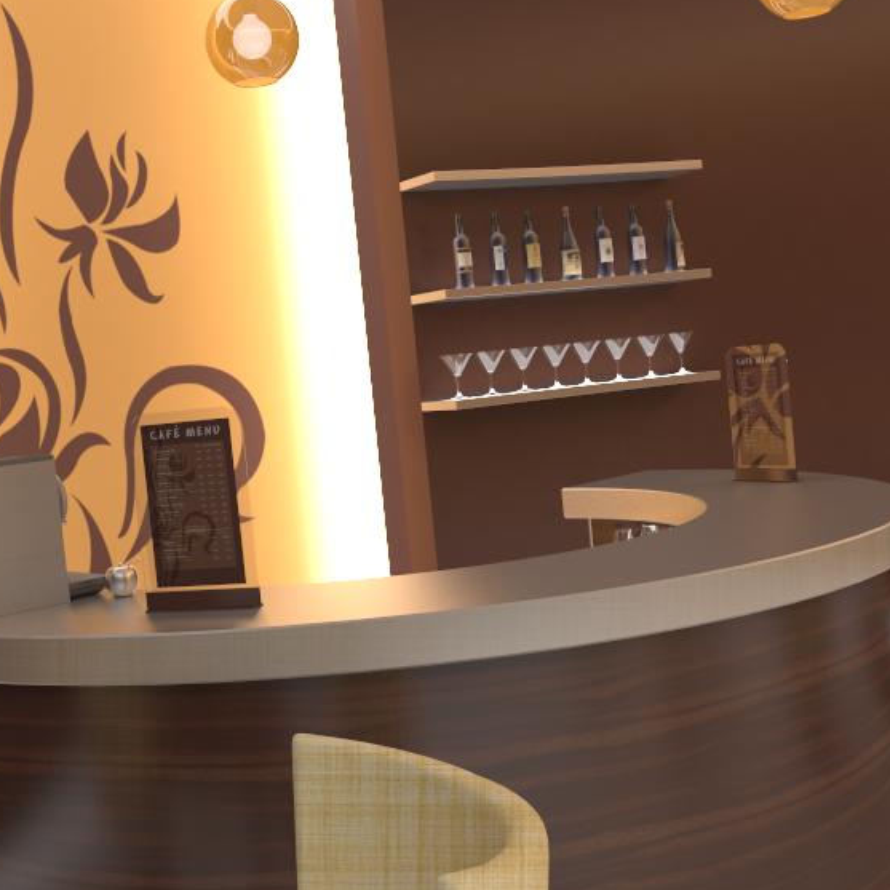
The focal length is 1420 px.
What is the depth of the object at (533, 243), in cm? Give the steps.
Endpoints: (527, 211), (531, 283)
Real size ≈ 28.8 cm
Size in pixels = sqrt((531 - 527)^2 + (283 - 211)^2) = 72 px
Distance = focal length * real size / size in pixels = 1420 * 28.8 / 72 = 568.0 cm
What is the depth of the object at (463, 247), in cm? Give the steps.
Endpoints: (459, 213), (465, 288)
Real size ≈ 29.1 cm
Size in pixels = sqrt((465 - 459)^2 + (288 - 213)^2) = 75 px
Distance = focal length * real size / size in pixels = 1420 * 29.1 / 75 = 551.0 cm
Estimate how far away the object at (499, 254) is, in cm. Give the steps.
Endpoints: (493, 212), (498, 286)
Real size ≈ 29.5 cm
Size in pixels = sqrt((498 - 493)^2 + (286 - 212)^2) = 74 px
Distance = focal length * real size / size in pixels = 1420 * 29.5 / 74 = 566.1 cm
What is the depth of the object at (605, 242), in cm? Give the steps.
Endpoints: (600, 206), (605, 277)
Real size ≈ 29.3 cm
Size in pixels = sqrt((605 - 600)^2 + (277 - 206)^2) = 71 px
Distance = focal length * real size / size in pixels = 1420 * 29.3 / 71 = 586.0 cm
